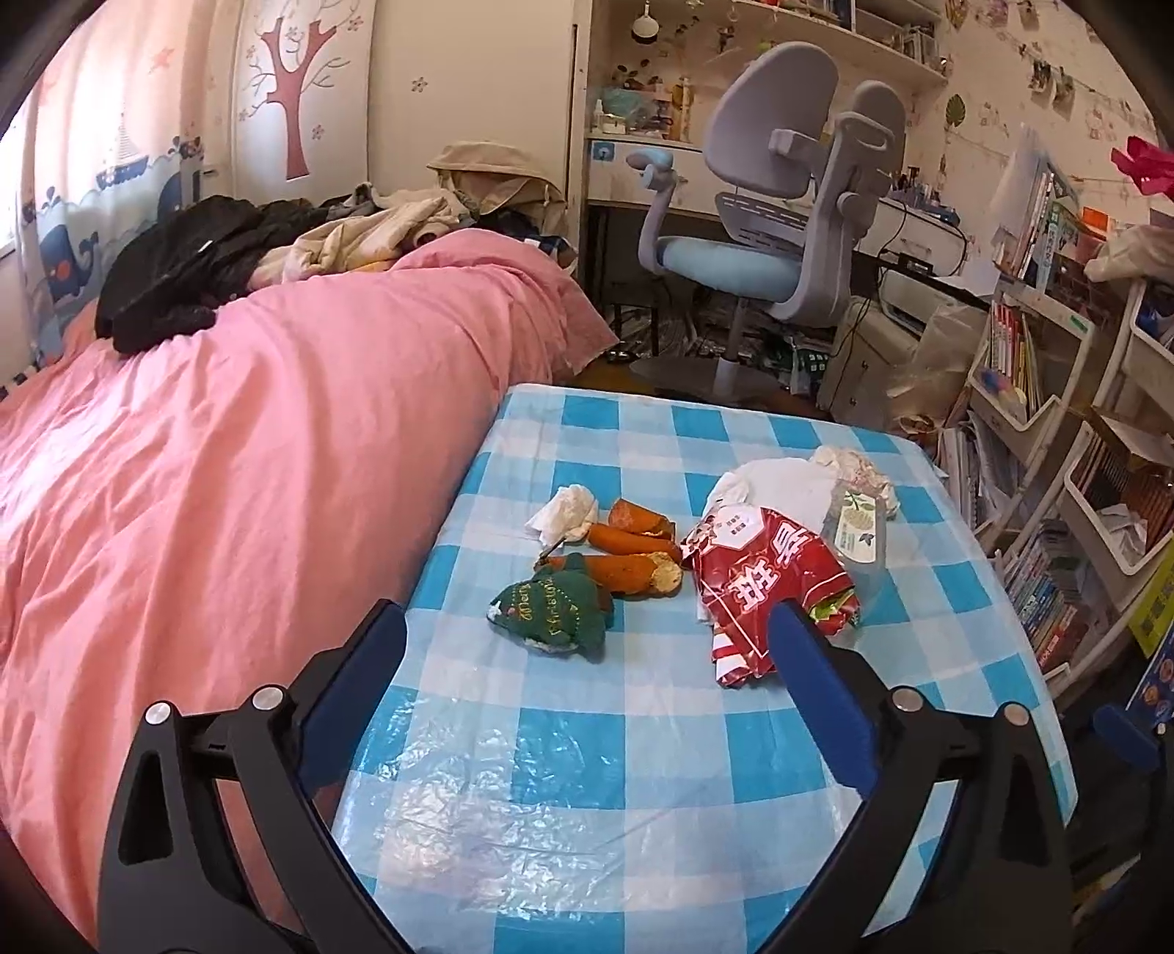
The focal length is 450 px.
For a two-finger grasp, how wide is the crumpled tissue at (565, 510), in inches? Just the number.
1.4
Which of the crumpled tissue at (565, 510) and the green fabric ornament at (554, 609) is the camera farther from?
crumpled tissue
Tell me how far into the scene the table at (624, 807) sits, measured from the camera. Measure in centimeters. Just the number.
17.4
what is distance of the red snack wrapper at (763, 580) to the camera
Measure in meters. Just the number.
0.256
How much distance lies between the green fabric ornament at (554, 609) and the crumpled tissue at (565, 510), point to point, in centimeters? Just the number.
9.0
